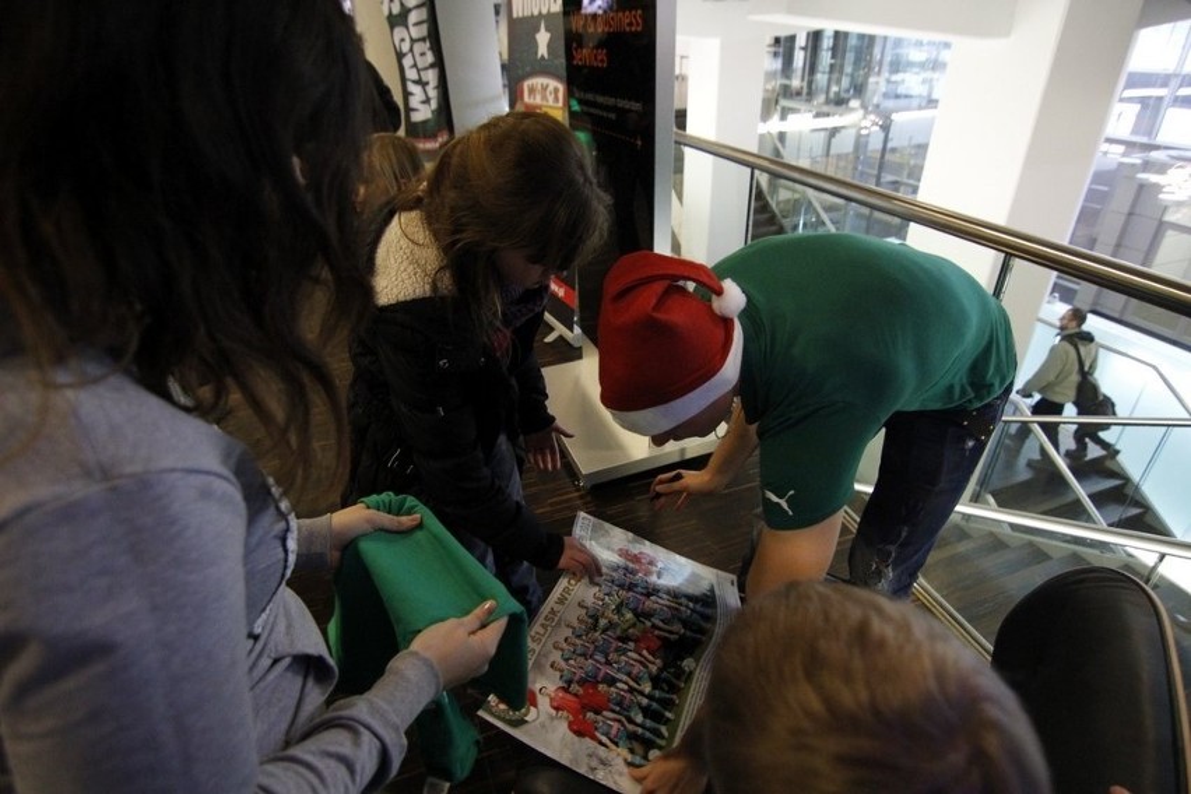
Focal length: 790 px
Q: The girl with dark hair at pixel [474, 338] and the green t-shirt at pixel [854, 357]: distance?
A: 0.60 meters
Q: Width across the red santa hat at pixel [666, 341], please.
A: 0.26 meters
